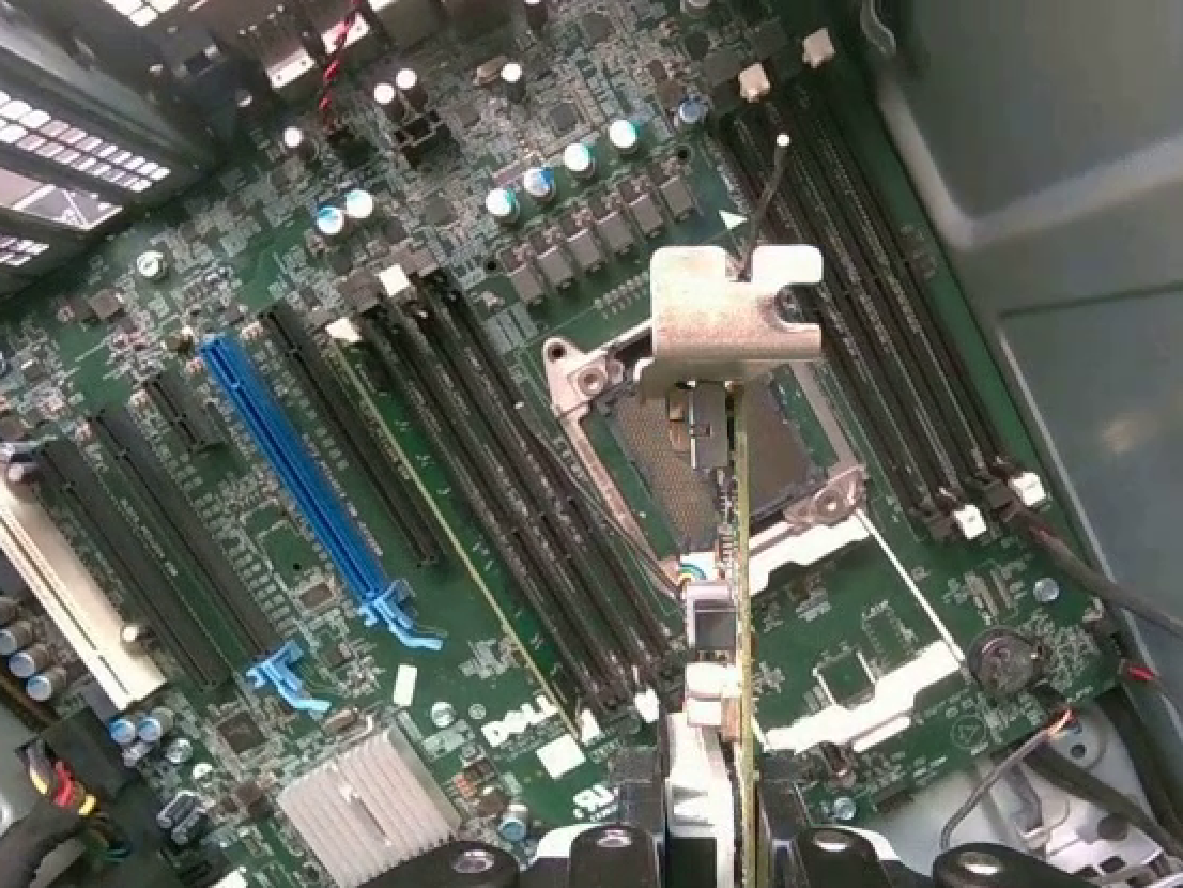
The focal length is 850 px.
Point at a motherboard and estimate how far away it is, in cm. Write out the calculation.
Location: (336, 501)
Endpoints: (29, 688), (961, 294)
Apparent size = √((961 − 29)² + (688 − 294)²) = 1012 px
Actual size ≈ 31.9 cm
Depth = focal length × actual size ÷ apparent size = 850 × 31.9 ÷ 1012 = 26.8 cm
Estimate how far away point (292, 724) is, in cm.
27.8
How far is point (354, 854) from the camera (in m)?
0.276
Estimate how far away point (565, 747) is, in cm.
28.2
